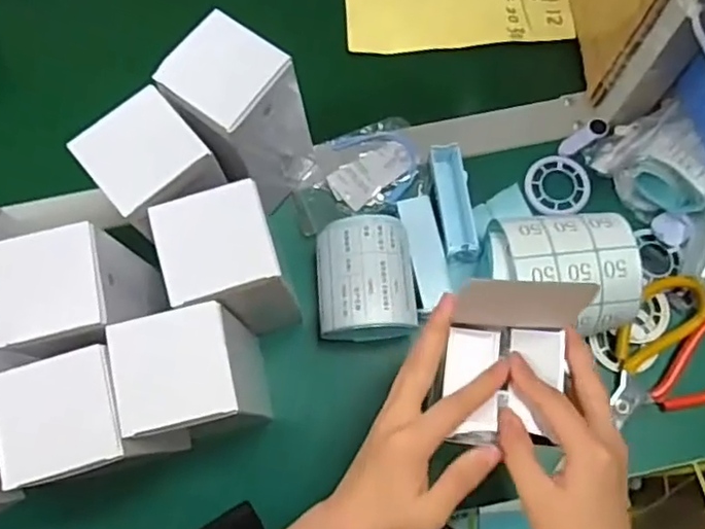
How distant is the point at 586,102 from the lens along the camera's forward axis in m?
0.624

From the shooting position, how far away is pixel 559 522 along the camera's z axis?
0.357m

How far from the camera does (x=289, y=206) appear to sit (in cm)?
60.3

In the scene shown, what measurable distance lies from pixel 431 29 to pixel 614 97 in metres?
0.183

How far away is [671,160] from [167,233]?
1.328 ft

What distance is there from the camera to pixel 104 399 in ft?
1.311

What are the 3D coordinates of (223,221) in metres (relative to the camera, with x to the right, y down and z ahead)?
(-0.083, -0.027, 0.426)

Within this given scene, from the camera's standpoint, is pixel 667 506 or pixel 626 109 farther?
pixel 667 506

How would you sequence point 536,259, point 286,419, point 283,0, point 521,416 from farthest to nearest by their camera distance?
point 283,0 → point 286,419 → point 536,259 → point 521,416

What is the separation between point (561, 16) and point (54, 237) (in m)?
0.504

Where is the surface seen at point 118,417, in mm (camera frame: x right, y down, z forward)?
(-139, 91, 396)

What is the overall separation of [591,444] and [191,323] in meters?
0.242

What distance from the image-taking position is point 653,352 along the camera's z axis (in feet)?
1.818

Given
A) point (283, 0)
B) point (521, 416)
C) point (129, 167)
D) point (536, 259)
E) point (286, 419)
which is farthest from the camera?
point (283, 0)

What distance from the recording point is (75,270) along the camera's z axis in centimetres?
41.9

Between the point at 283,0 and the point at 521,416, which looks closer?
the point at 521,416

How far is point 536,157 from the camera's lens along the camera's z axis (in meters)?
0.605

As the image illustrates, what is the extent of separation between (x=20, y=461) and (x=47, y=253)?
126 millimetres

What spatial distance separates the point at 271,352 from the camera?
56.6cm

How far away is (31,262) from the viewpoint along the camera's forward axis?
417 millimetres

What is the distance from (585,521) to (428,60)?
942 mm

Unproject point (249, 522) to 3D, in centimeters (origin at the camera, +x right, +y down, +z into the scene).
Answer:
(-6.4, 16.1, 41.5)

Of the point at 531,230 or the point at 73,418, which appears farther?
the point at 531,230
